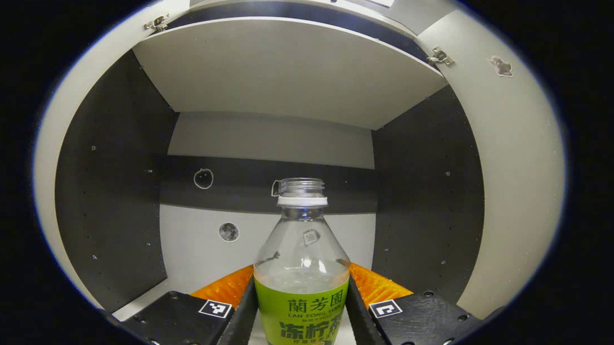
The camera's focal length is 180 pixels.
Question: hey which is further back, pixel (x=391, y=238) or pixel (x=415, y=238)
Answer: pixel (x=391, y=238)

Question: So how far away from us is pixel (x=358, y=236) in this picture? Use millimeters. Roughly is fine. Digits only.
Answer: 365

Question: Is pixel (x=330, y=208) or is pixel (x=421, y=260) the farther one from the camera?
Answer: pixel (x=330, y=208)

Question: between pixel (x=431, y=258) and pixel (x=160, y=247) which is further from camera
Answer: pixel (x=160, y=247)

